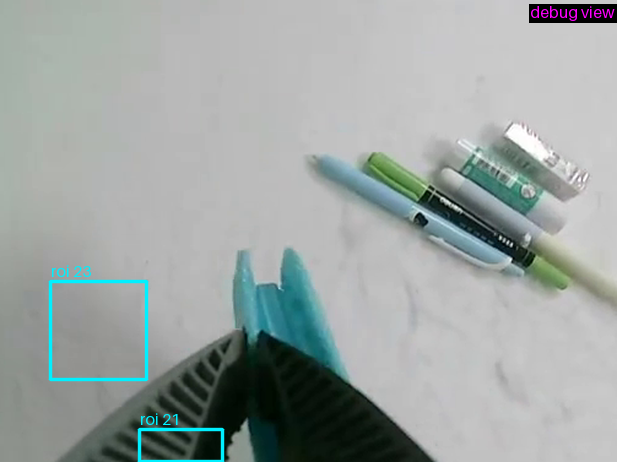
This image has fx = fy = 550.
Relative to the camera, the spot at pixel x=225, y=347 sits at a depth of 5 in.
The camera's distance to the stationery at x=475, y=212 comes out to 14 in.
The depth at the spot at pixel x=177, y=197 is 13 in.
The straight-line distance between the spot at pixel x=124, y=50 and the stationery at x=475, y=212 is 10 in.
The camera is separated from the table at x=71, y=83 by 14 in.
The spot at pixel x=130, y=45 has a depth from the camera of 14 in.
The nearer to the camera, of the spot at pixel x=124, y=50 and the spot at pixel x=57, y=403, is the spot at pixel x=57, y=403.
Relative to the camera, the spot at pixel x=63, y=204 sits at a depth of 13 in.
